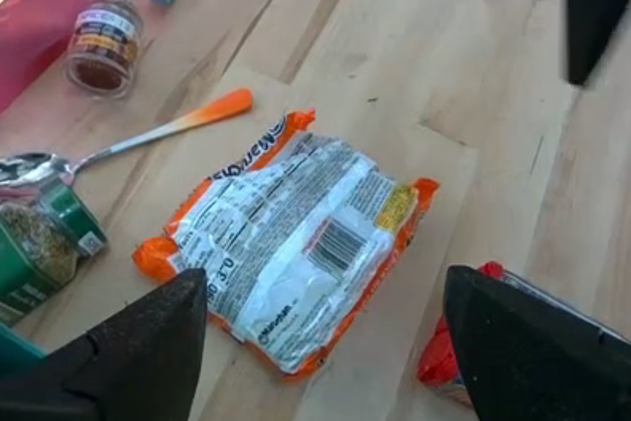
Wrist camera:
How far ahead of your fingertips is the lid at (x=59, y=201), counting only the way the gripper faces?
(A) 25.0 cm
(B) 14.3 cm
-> (B)
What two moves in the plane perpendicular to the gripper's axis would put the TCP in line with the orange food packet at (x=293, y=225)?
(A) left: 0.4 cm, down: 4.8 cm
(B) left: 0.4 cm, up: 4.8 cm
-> (A)
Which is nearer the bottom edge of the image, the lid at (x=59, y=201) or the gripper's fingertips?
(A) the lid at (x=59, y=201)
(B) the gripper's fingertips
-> (B)
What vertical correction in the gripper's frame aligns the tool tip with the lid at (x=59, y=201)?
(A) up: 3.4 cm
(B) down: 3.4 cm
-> (B)
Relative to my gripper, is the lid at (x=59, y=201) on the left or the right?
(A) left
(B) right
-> (A)
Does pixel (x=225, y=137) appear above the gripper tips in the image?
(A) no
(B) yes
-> (B)
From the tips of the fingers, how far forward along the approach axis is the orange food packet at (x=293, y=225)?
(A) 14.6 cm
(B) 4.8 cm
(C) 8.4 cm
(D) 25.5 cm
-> (A)
